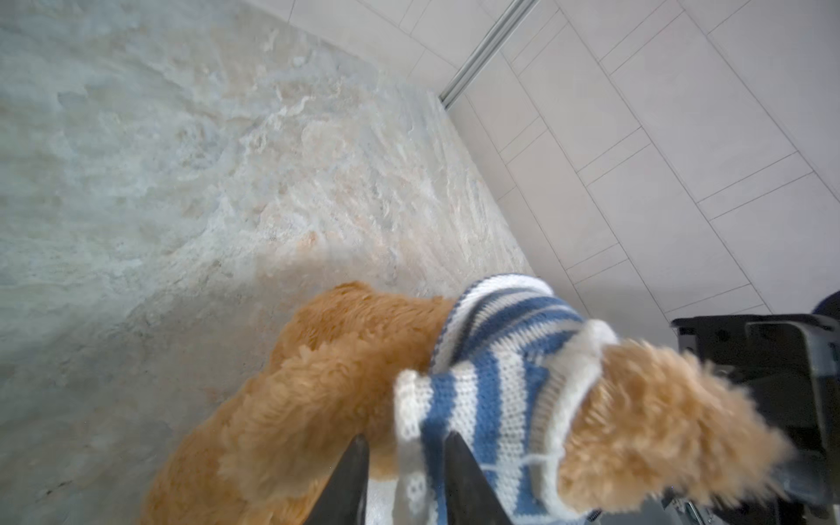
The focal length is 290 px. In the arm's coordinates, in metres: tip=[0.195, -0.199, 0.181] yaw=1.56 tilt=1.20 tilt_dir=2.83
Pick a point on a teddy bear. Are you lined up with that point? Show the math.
Teddy bear: pixel (657, 425)
Where the gripper would land, going straight down: (402, 449)
Gap right in the picture ~ 0.055 m
Gap up in the picture ~ 0.004 m
Picture right, in the arm's axes = (cos(yaw), sin(yaw)) = (cos(1.56), sin(1.56)) = (0.011, 1.000)
Picture up, in the arm's axes = (-sin(yaw), cos(yaw)) = (-1.000, 0.011)
Move = gap right * picture right + gap up * picture up = 0.055 * (0.011, 1.000) + 0.004 * (-1.000, 0.011) = (-0.003, 0.055) m
Target = tip + move = (0.195, -0.199) + (-0.003, 0.055) = (0.192, -0.144) m
Length of the move = sqrt((-0.003)**2 + 0.055**2) = 0.055 m
Lined up (within 0.02 m)? 0.055 >= 0.02, so no
